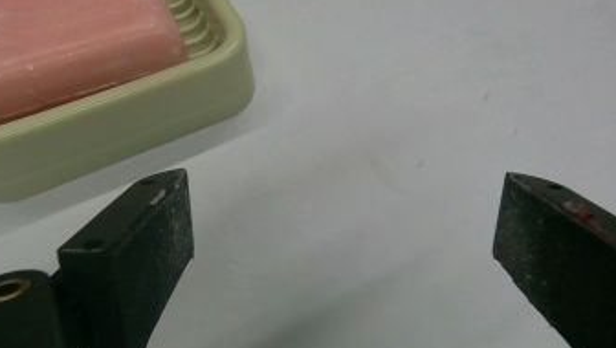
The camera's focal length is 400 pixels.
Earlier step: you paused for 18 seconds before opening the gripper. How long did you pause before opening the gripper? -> I paused for 18 seconds.
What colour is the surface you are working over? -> It is white, with a slightly greyish look.
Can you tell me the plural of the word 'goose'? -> The plural of 'goose' is 'geese'.
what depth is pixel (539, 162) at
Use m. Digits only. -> 0.18
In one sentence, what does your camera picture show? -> It shows my open dark gripper jaws over a whitish surface, with part of a pale green soap dish holding a pink bar at the upper left.
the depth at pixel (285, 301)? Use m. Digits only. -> 0.14
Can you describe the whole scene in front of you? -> A pale green soap dish holding a pink bar, which looks like soap, sits at the upper left, partly out of view. The two dark jaws of my gripper are open at the lower left and right, with nothing between them. Below them is a plain whitish surface with a few small marks and soft shadows.
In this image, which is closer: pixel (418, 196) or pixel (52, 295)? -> pixel (52, 295)
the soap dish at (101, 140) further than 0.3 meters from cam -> No
